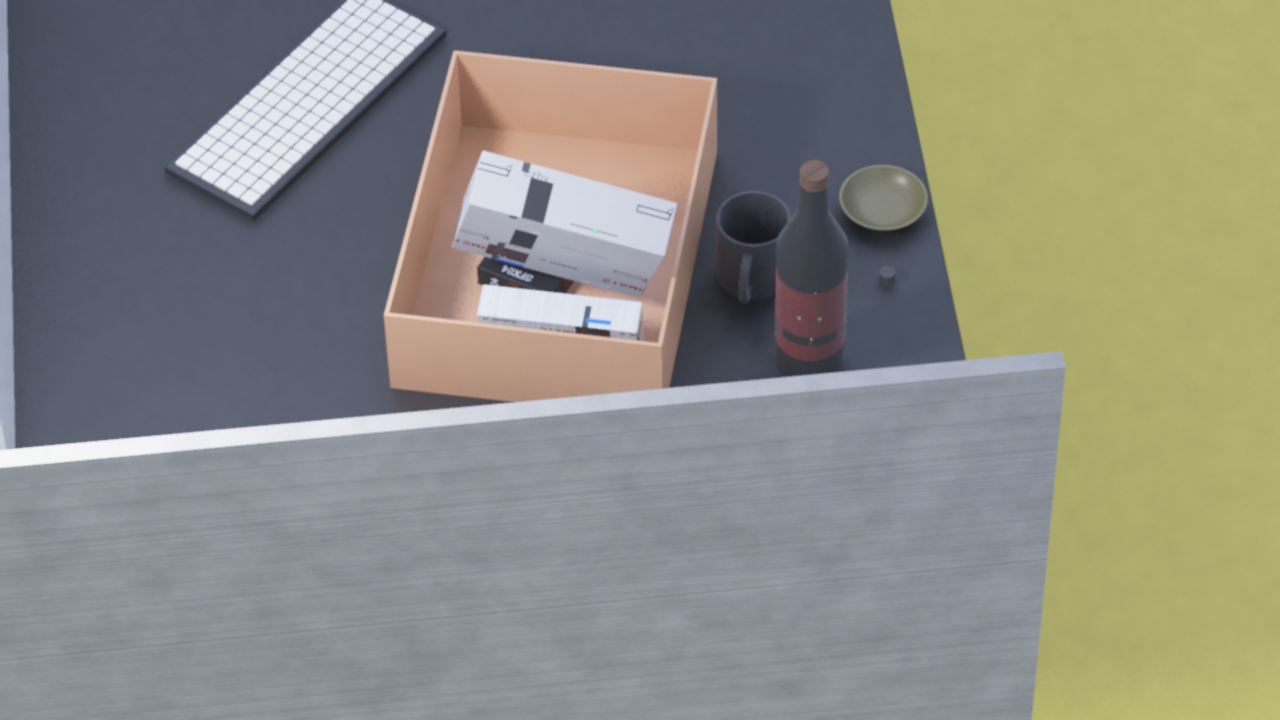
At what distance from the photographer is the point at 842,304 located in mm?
4543

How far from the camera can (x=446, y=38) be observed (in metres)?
4.967

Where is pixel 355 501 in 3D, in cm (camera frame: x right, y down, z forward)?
(-27.3, 13.6, 406.5)

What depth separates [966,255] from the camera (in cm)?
576.1

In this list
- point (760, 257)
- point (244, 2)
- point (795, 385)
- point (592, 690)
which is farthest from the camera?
point (244, 2)

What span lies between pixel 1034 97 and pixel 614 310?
1.552 m

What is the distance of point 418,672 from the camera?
4284 millimetres

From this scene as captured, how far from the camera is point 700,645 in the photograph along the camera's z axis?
14.112 ft

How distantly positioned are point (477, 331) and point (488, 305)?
0.142 ft

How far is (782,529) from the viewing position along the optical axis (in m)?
4.171

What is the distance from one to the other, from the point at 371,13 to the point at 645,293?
536mm

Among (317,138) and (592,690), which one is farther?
(317,138)

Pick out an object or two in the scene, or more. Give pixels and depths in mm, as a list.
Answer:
- bottle (811, 283): 4489 mm
- cap (886, 276): 4695 mm

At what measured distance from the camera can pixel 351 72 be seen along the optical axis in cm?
491.4

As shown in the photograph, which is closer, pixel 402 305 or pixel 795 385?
pixel 795 385

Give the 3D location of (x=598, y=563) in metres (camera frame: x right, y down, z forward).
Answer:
(-0.041, 0.200, 4.180)

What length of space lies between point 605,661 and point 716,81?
77.1 cm

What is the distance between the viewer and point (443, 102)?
15.530 feet
